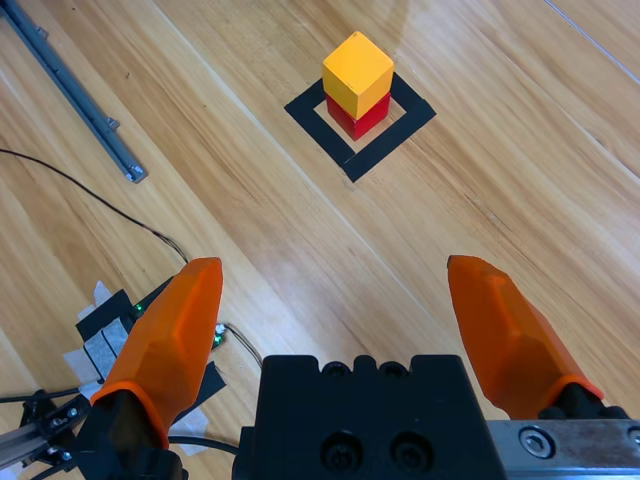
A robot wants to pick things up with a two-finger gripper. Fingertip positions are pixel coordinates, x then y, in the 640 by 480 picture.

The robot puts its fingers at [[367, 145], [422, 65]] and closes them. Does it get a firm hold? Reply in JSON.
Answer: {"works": false, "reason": "slips"}

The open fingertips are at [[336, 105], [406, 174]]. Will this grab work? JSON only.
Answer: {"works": false, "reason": "finger_hits_object"}

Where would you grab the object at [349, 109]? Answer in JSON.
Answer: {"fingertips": [[323, 118], [390, 53]]}

